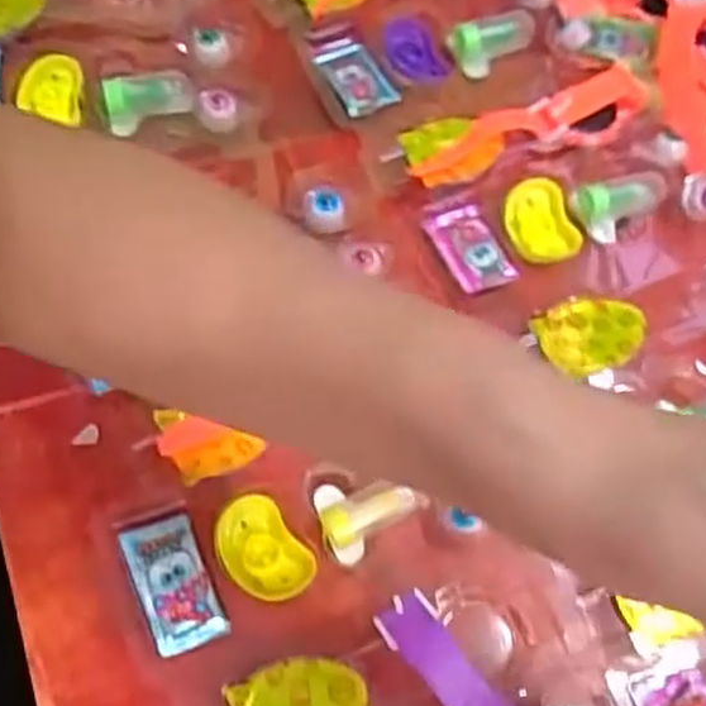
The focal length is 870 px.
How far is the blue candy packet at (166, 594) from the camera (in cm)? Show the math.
Endpoints: (148, 521), (198, 649)
Real size ≈ 5.7 cm
Apparent size = sqrt((198 - 148)^2 + (649 - 521)^2) = 137 px
Distance = focal length * real size / apparent size = 870 * 5.7 / 137 = 36.2 cm
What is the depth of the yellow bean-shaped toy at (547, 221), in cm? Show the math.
Endpoints: (521, 180), (557, 263)
Real size ≈ 4.7 cm
Apparent size = sqrt((557 - 521)^2 + (263 - 180)^2) = 90 px
Distance = focal length * real size / apparent size = 870 * 4.7 / 90 = 45.4 cm
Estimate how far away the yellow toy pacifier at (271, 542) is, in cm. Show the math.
Endpoints: (225, 505), (296, 598)
Real size ≈ 5.0 cm
Apparent size = sqrt((296 - 225)^2 + (598 - 505)^2) = 117 px
Distance = focal length * real size / apparent size = 870 * 5.0 / 117 = 37.2 cm
